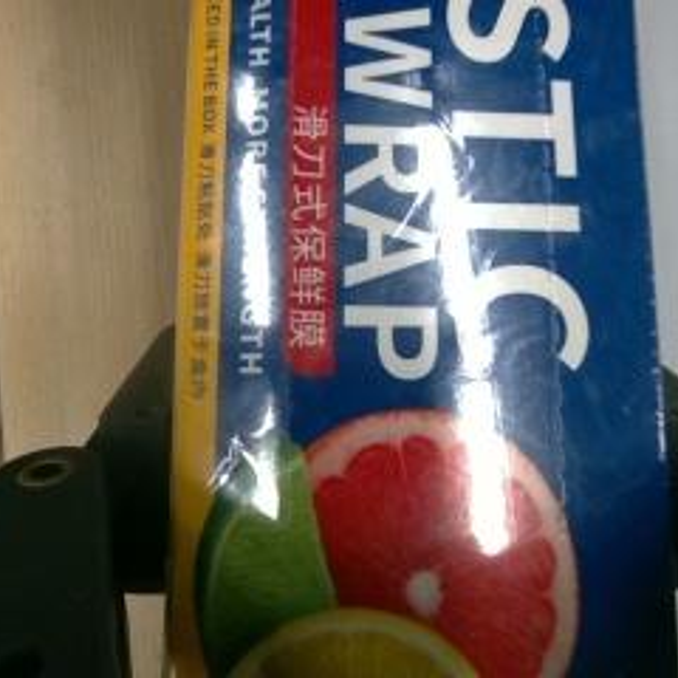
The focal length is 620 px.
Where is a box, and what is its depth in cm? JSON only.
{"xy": [430, 283], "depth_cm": 7.4}
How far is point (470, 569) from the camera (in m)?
0.069
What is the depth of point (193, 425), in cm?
7.2
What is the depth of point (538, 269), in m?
0.075
